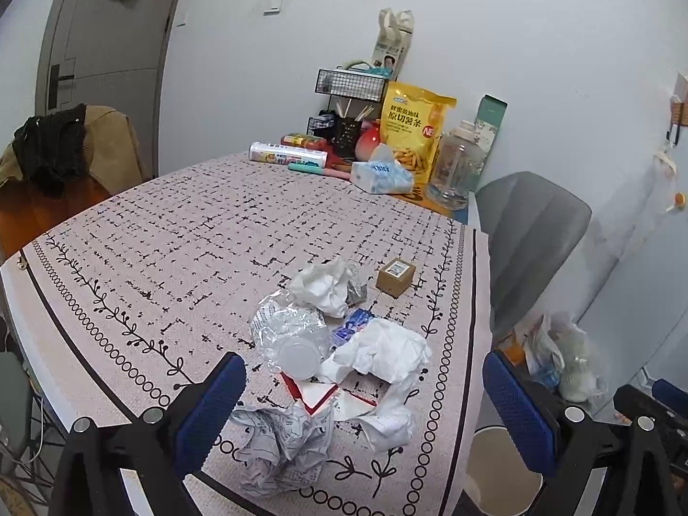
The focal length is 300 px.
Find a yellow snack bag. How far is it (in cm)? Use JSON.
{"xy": [414, 112], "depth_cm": 73.7}
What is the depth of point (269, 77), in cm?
107.7
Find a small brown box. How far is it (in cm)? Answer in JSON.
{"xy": [395, 276], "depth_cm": 35.3}
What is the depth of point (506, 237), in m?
0.935
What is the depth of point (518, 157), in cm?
92.6
